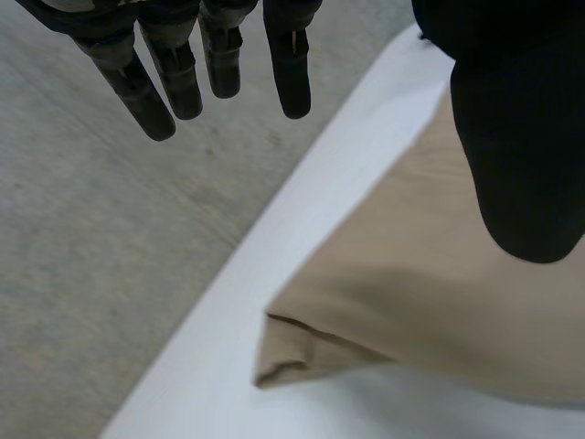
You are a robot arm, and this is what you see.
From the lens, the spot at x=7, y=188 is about 444 mm away.
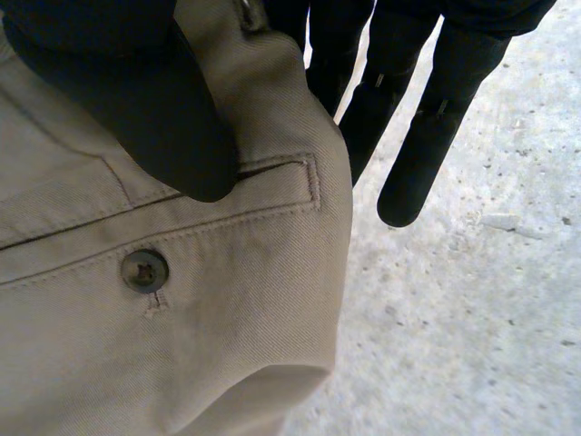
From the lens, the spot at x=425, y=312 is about 460 mm away.
